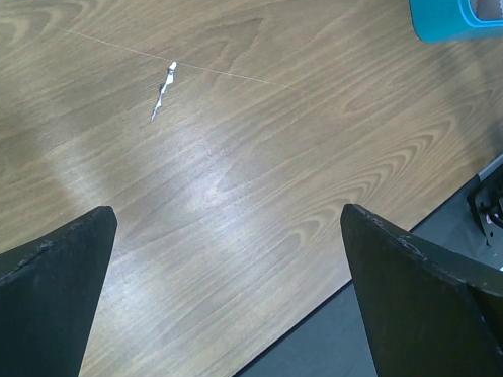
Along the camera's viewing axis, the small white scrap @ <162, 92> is 29.5 cm out.
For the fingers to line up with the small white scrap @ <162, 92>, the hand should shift 4.9 cm to the left.
